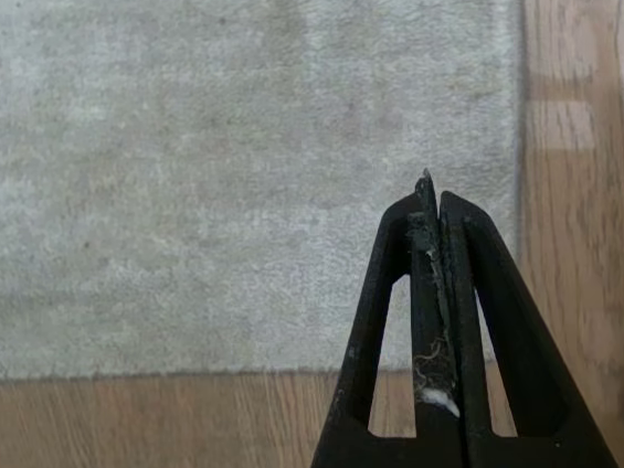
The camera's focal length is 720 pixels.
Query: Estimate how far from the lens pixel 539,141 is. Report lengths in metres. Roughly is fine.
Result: 0.54 m
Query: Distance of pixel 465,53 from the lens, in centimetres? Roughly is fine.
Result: 52 cm
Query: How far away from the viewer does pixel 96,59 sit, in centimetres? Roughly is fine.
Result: 56 cm
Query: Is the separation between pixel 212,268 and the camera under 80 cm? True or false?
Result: true
